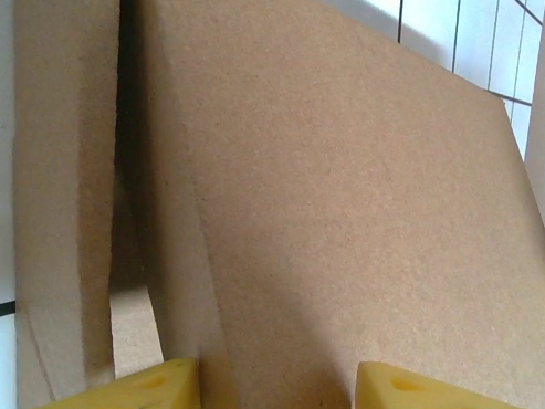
> How far from the camera would you say the surface at (479, 160) is (m)? Number only.
0.215
> How far from the camera would you say the surface at (377, 67) is (m)? Number only.
0.159
> How much distance separates the camera from the surface at (371, 188) (m)? Number only.
0.130
> Find the real distance, not the image one, between the surface at (384, 336) and the surface at (479, 160). Give it in m. Number only.
0.138
> Find the depth of the surface at (401, 14). Give it in m. Number only.
0.288
> In this picture, how far from the camera is the surface at (253, 300) (m)? Number only.
0.085
